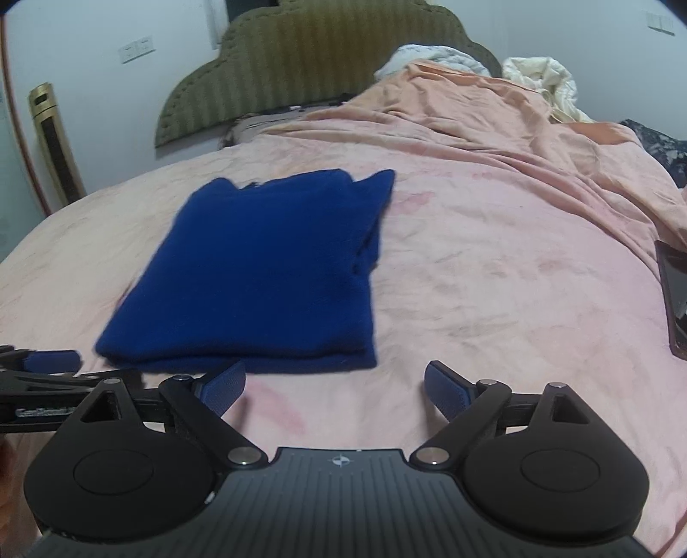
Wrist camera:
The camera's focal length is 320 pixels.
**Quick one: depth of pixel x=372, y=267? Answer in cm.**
Its depth is about 24.5cm.

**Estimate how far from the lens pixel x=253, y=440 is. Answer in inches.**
The camera is 5.8in from pixel x=253, y=440.

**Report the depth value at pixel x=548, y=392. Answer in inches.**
3.0in from the camera.

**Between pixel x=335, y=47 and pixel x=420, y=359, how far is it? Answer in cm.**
Best guess: 160.4cm.

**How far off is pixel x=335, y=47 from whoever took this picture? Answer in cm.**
It's 123.2cm away.

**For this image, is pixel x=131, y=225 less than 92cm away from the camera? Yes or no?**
Yes

